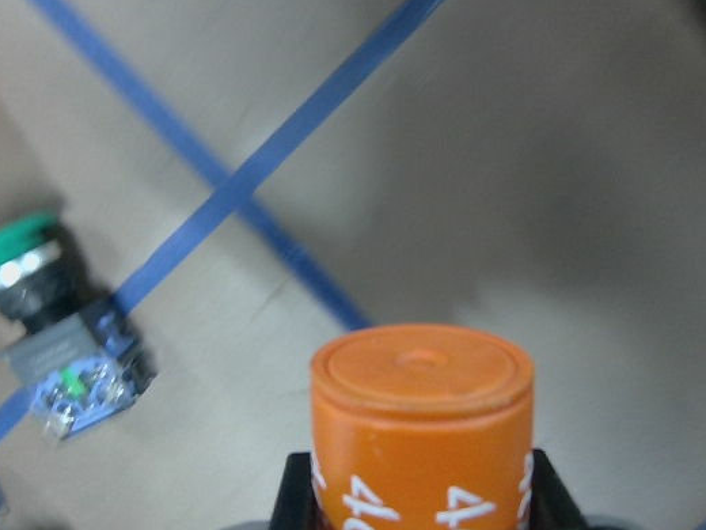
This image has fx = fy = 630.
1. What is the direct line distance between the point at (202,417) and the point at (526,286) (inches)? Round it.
Approximately 6 inches
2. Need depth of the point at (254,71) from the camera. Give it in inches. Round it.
Approximately 9 inches
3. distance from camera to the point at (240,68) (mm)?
Approximately 232 millimetres
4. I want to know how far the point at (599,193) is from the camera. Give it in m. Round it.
Approximately 0.23 metres
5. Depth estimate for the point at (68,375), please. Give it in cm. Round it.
Approximately 23 centimetres
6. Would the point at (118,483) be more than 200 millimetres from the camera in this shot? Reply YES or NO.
YES
